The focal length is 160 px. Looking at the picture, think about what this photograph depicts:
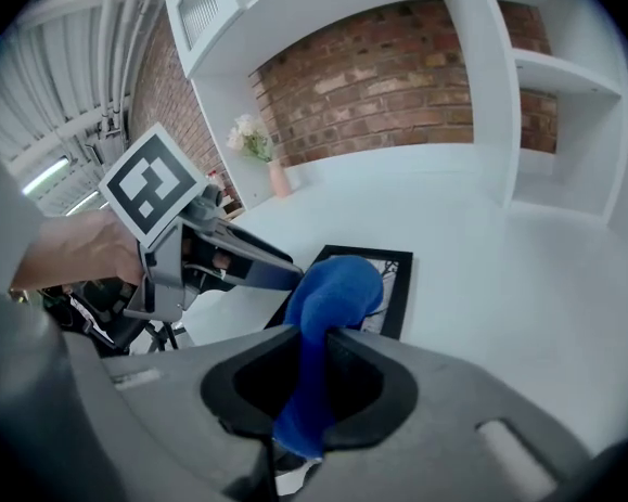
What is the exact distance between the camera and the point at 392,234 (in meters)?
0.225

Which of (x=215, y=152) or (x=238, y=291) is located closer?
(x=238, y=291)

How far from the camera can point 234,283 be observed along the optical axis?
13.2 cm

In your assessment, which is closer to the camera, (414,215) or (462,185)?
(414,215)

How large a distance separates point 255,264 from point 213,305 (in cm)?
14.0

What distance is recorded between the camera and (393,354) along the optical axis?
0.216ft

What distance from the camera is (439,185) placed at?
0.305 meters

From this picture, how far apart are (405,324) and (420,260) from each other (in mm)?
85

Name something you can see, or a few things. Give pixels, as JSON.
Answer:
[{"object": "blue cloth", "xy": [334, 285]}]

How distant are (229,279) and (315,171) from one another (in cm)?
57.3

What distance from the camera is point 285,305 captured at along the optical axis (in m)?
0.165

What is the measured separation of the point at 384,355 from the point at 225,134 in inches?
25.94

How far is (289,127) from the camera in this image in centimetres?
58.6

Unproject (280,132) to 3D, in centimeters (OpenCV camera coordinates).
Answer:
(-15.2, -52.8, 62.1)

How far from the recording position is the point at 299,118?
1.772 ft

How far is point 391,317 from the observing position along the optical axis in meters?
0.123

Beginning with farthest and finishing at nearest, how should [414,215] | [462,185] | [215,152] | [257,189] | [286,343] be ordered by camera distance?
[215,152] → [257,189] → [462,185] → [414,215] → [286,343]

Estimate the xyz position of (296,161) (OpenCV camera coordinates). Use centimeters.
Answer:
(-8.0, -41.2, 68.3)
